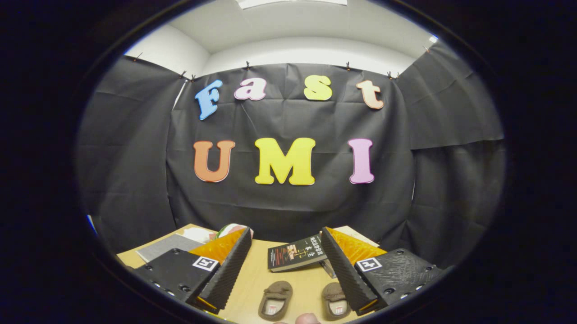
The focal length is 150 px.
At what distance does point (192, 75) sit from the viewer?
92.0cm

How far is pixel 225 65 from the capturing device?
0.940m

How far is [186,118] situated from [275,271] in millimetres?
1289

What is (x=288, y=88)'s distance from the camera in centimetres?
86.9

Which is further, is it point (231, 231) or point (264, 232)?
point (264, 232)

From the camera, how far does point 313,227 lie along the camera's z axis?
81.4 centimetres

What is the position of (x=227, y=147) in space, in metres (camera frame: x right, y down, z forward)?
(-0.428, -0.130, 0.888)

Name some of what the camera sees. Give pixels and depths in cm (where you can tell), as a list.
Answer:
- grey mat (162,247)
- wooden table (252,265): 46.1 cm
- dark book (297,257): 45.9 cm

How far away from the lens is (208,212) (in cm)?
84.0

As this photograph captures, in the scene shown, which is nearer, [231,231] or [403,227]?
[231,231]

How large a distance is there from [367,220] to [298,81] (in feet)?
3.913

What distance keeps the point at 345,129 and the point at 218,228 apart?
1.149m

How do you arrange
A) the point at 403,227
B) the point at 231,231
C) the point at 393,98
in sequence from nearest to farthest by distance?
the point at 231,231
the point at 403,227
the point at 393,98

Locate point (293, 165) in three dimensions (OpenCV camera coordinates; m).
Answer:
(0.003, 0.006, 0.851)

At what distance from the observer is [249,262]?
0.487 metres

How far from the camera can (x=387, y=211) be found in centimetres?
77.9

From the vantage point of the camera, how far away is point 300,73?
2.837 feet

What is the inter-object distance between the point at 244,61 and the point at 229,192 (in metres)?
1.274
